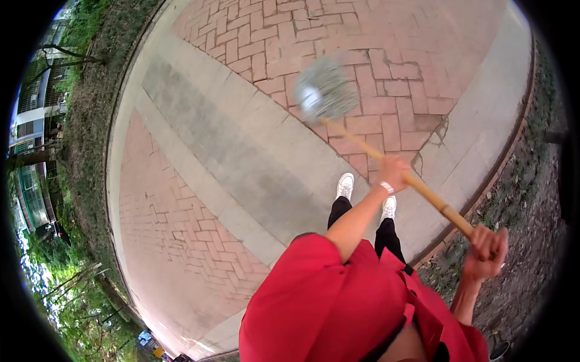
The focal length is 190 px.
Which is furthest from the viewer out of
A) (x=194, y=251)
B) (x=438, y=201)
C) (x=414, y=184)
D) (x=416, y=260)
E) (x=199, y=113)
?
(x=194, y=251)

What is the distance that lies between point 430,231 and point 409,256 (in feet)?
0.81

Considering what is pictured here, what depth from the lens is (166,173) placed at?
155.2 cm

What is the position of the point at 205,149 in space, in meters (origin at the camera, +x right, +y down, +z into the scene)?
(-0.695, -0.232, 1.413)

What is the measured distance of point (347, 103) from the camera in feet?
3.33

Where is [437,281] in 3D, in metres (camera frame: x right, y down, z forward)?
(1.240, 0.872, 1.004)

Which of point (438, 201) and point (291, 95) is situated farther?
point (291, 95)

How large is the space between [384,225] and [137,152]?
260.1cm

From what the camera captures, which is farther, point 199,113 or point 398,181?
point 199,113

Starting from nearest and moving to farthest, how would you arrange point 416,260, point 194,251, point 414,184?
point 414,184 < point 416,260 < point 194,251

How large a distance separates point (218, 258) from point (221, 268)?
5.26 inches

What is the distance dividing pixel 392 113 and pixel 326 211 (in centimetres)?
77.9

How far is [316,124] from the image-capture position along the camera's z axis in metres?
1.10

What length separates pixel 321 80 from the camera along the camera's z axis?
99.1 cm

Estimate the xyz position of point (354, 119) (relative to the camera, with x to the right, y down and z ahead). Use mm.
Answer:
(396, -354, 1049)

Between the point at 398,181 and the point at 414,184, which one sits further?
the point at 398,181

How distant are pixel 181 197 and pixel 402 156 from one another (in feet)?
6.06

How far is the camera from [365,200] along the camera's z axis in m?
0.42

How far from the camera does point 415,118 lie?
94.2cm

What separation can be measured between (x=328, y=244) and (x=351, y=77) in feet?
3.40

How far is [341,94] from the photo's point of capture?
39.66 inches

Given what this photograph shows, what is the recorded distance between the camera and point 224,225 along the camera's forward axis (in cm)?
148.3

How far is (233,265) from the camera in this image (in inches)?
60.73
